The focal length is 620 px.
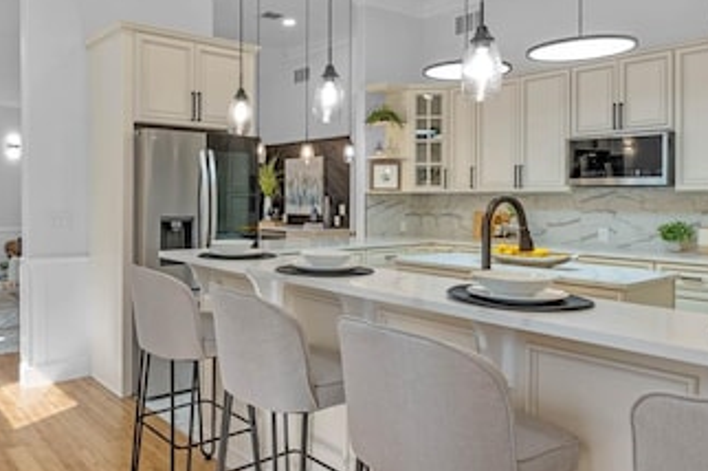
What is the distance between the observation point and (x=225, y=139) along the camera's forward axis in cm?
427

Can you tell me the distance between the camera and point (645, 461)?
1183 millimetres

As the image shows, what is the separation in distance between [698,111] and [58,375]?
4.89m

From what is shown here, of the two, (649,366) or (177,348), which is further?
(177,348)

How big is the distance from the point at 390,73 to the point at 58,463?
4943 mm

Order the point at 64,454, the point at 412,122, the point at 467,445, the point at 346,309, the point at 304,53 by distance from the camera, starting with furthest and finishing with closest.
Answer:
the point at 304,53, the point at 412,122, the point at 64,454, the point at 346,309, the point at 467,445

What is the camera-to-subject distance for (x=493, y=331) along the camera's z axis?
194 cm

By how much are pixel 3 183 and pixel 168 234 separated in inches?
253

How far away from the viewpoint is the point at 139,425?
282 centimetres

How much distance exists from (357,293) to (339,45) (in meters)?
5.45

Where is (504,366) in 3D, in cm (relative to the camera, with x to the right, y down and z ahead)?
(42, 38, 192)

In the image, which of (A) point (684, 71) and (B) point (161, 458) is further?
(A) point (684, 71)

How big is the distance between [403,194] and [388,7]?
1.96 m

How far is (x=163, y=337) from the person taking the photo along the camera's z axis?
2.57m

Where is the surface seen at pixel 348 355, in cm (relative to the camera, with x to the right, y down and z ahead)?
(-3, 32, 169)

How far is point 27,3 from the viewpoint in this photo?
157 inches

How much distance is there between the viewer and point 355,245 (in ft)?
17.2

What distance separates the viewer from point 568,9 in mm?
5653

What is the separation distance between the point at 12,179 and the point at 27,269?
5.81m

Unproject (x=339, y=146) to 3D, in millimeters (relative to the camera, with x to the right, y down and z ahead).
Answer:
(-212, -1070, 7373)

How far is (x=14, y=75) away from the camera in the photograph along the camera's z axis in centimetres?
794

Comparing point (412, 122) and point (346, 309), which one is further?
point (412, 122)

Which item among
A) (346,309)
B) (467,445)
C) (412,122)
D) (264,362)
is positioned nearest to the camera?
(467,445)
